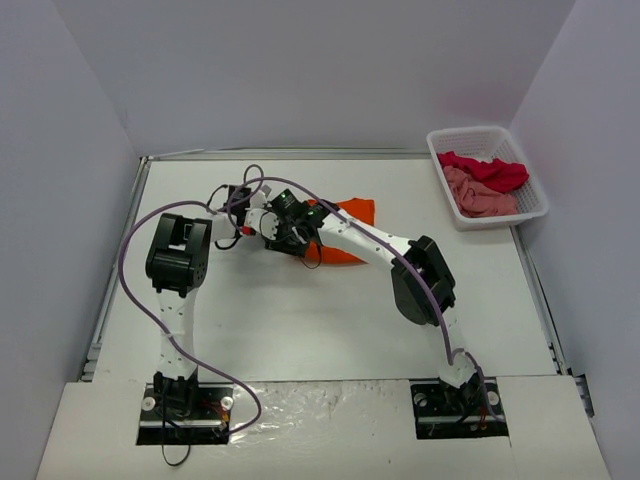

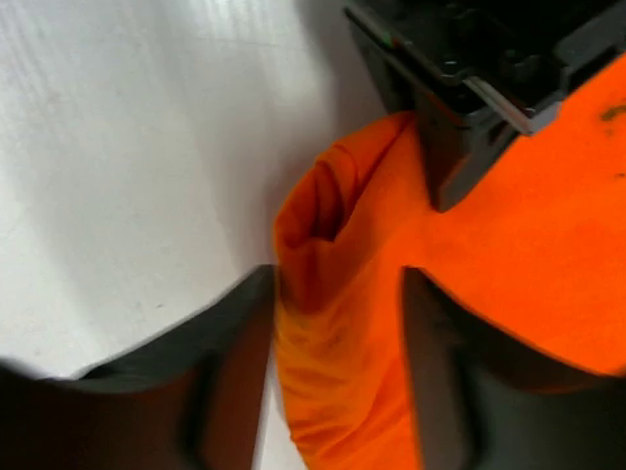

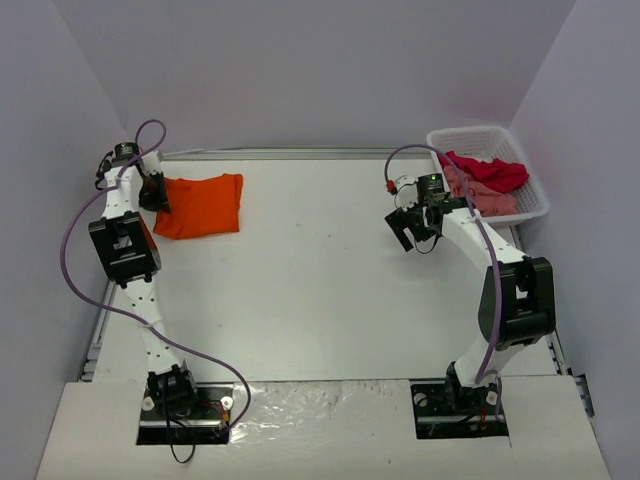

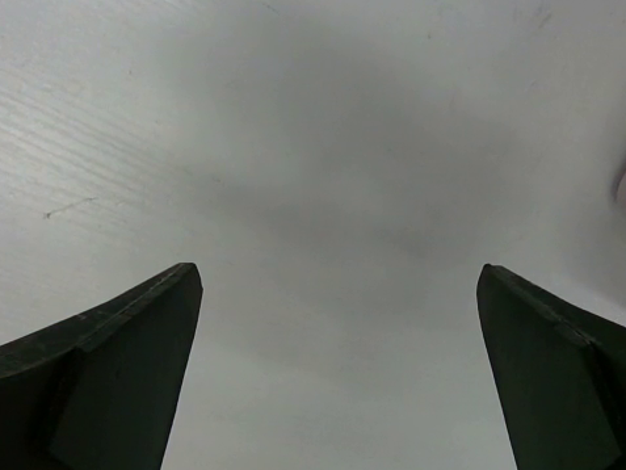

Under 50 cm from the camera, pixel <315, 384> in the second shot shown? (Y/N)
Y

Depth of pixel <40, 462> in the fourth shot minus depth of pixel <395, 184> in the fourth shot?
-15.6 cm

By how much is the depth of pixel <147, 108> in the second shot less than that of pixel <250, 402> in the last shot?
7.8 cm

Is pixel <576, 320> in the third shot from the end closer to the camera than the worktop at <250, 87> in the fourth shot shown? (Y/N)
N

